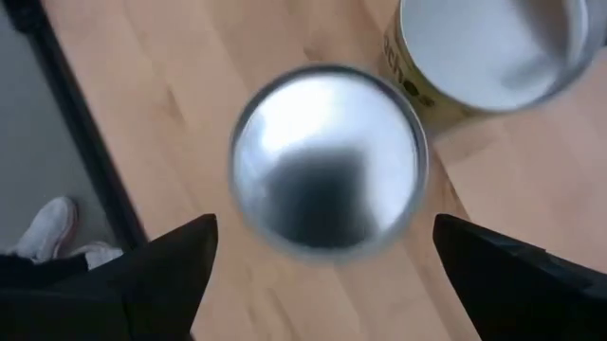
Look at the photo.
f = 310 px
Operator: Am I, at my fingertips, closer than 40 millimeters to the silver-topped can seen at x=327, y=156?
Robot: yes
